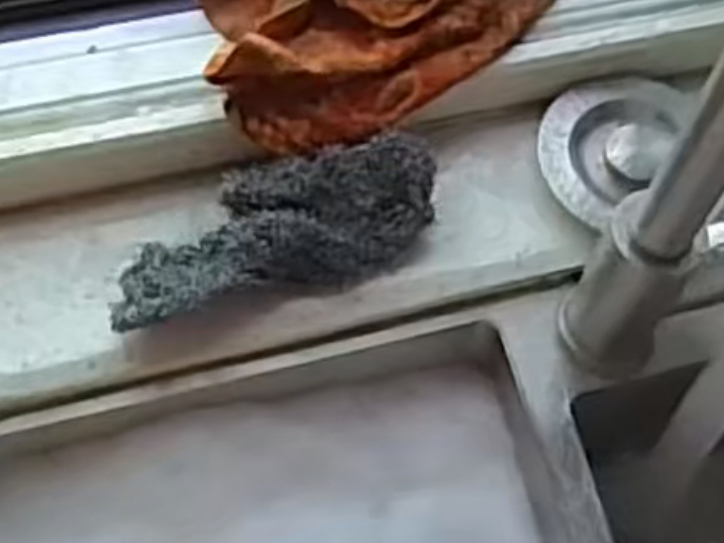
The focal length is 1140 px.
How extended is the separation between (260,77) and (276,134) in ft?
0.10

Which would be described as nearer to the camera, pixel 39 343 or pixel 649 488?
pixel 39 343

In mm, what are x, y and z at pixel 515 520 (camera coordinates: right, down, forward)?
(82, 132, 612)

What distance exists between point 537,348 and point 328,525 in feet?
0.46

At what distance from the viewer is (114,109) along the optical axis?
587 mm

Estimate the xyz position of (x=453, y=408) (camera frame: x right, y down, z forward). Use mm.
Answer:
(50, 74, 624)

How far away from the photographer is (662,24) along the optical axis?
2.070 feet

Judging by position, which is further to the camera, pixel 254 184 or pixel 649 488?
pixel 649 488

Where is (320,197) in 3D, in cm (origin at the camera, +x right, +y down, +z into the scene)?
(-2.1, -3.7, 57.3)

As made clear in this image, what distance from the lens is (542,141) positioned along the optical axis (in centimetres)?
61.4

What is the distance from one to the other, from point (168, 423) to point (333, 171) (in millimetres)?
157

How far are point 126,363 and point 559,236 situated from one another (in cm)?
23.4

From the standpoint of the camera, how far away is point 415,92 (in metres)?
0.60

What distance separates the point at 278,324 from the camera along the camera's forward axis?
580mm

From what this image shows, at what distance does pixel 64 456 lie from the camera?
595mm

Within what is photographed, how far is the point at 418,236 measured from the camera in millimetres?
589

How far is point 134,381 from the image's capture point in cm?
57.7

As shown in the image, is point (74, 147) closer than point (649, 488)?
Yes

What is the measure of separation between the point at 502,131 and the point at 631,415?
0.17m

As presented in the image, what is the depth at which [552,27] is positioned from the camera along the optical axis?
0.62 metres

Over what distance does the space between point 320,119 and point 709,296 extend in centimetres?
21.4
